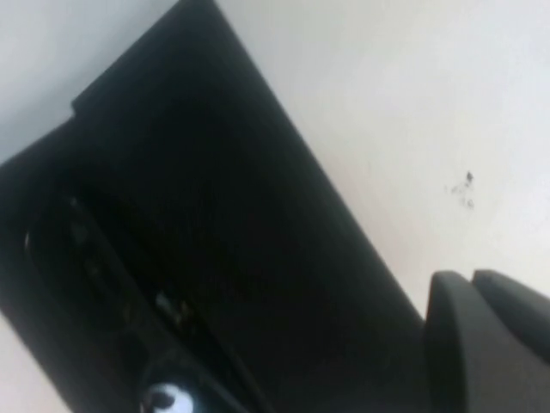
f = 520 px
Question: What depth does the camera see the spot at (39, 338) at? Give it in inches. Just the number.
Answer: 8.2

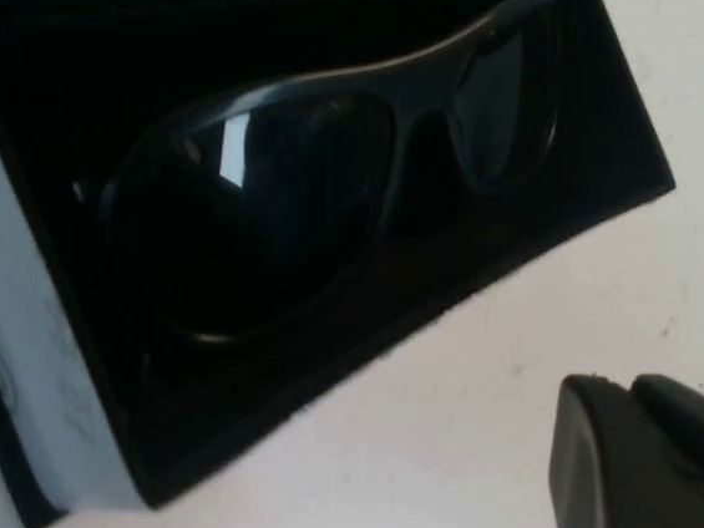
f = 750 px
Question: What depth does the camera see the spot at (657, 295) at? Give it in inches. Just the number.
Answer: 9.6

